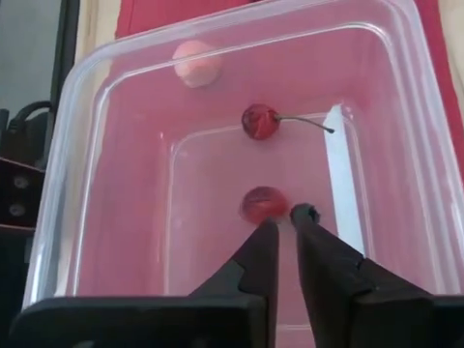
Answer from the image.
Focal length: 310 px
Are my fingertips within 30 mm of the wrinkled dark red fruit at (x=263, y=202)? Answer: no
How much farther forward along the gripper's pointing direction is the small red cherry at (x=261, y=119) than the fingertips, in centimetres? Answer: 8.8 cm
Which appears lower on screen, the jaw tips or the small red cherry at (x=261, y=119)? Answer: the jaw tips
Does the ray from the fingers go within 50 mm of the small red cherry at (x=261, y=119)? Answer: yes
